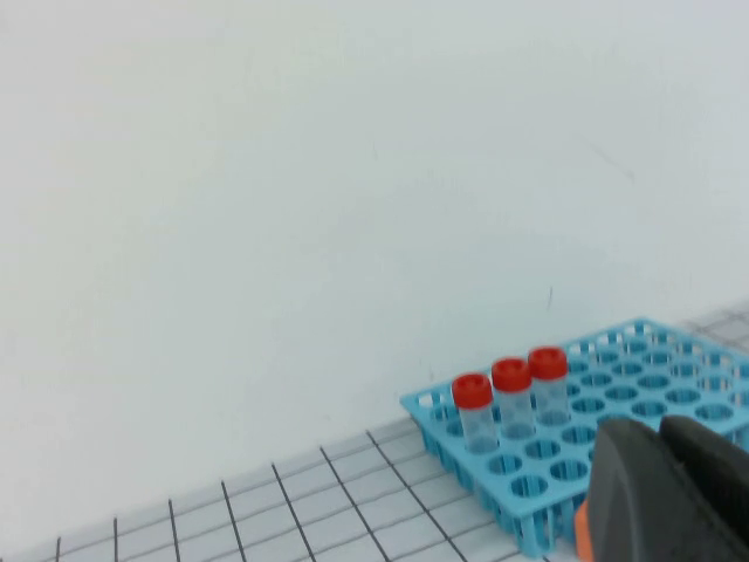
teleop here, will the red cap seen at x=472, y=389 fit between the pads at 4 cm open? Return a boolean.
true
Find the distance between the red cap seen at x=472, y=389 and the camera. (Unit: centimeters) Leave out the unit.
50.5
